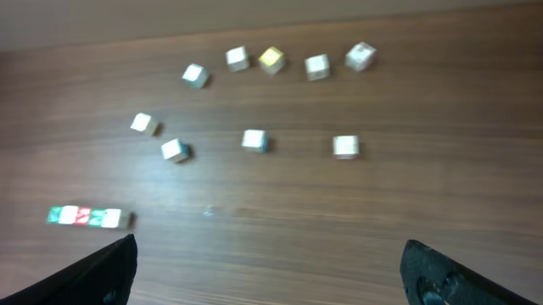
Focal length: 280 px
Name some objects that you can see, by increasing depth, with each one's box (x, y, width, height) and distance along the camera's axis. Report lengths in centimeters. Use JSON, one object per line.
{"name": "white cube", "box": [333, 136, 26, 23], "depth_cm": 43.3}
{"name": "white cube", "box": [242, 130, 26, 22], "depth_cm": 46.3}
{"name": "white cube", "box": [101, 208, 31, 21], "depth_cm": 46.9}
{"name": "white cube", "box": [345, 42, 31, 30], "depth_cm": 47.5}
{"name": "green cube", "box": [87, 209, 18, 18], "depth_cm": 47.5}
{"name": "white cube", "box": [305, 54, 25, 27], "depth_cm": 48.4}
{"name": "white cube", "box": [161, 139, 29, 24], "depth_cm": 48.6}
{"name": "green cube", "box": [47, 206, 16, 18], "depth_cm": 49.1}
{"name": "white cube", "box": [259, 47, 27, 28], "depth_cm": 50.5}
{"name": "white cube", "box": [131, 113, 28, 23], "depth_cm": 51.6}
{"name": "white cube", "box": [226, 47, 23, 25], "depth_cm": 52.1}
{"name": "white cube", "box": [182, 64, 27, 25], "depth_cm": 52.9}

